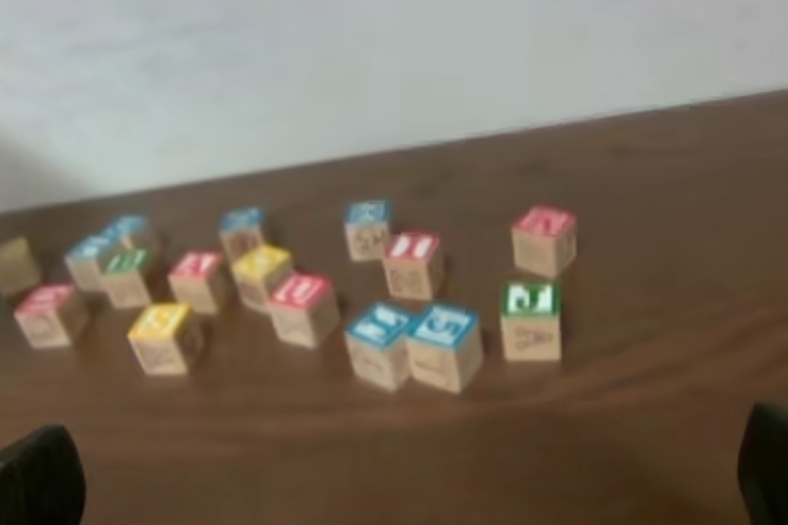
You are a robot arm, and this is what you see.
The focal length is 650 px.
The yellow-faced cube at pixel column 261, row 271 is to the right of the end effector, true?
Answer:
Nope
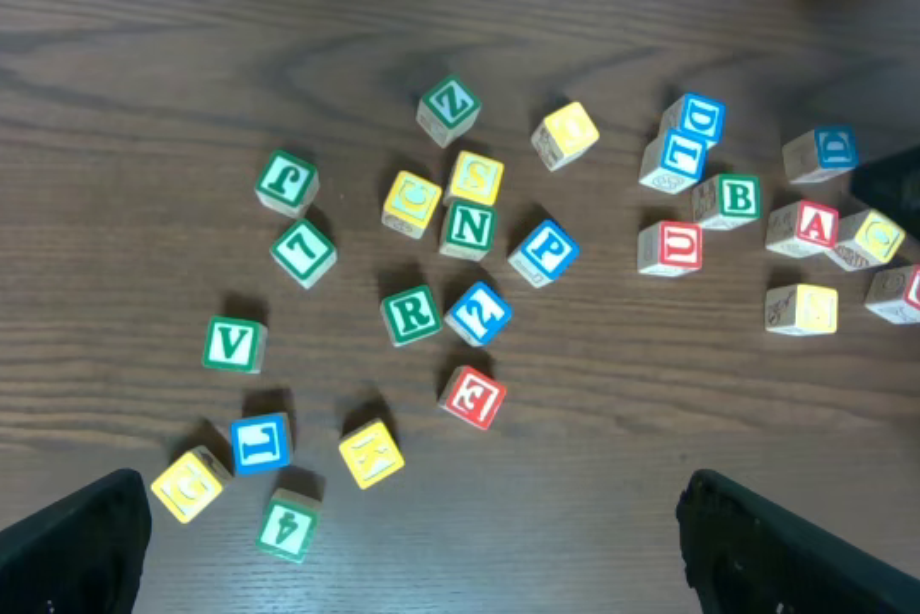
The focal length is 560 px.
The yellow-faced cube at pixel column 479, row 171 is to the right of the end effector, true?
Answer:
Yep
